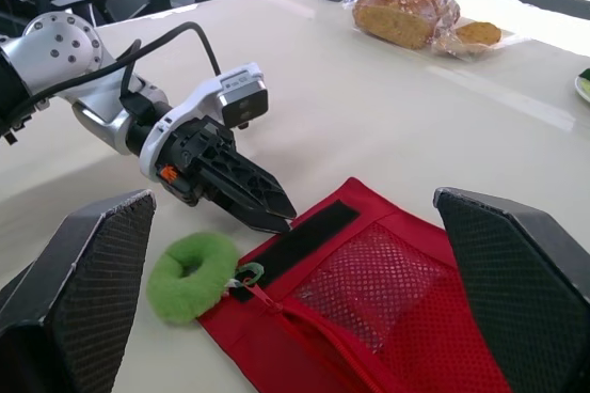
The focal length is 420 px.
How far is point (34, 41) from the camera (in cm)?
31.1
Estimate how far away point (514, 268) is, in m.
0.072
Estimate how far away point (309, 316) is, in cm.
25.6
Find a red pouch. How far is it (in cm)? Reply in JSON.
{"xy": [356, 335], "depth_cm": 25.1}
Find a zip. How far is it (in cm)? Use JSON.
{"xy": [259, 293], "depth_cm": 27.5}
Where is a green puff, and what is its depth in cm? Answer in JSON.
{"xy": [178, 298], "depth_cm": 27.0}
